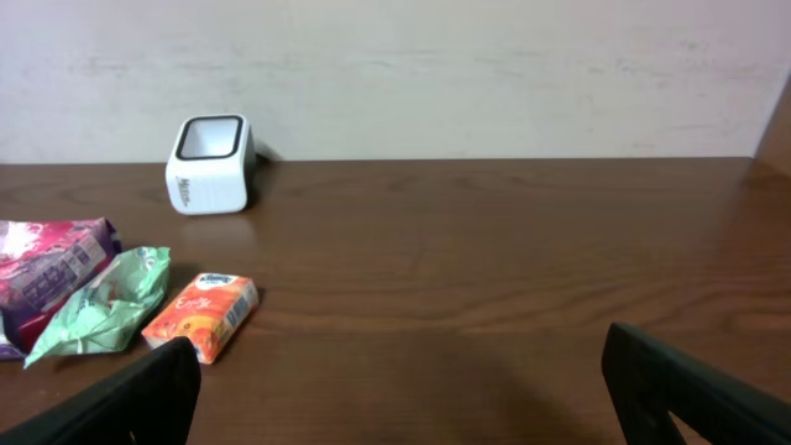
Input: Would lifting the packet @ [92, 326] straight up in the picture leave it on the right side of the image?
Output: no
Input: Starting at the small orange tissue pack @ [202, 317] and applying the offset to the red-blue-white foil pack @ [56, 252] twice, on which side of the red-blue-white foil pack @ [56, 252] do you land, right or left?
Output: left
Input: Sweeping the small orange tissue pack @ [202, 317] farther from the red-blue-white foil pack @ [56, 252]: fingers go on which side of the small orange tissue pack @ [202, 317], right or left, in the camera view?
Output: left
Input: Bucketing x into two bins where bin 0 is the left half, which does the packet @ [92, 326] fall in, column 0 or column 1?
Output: column 0
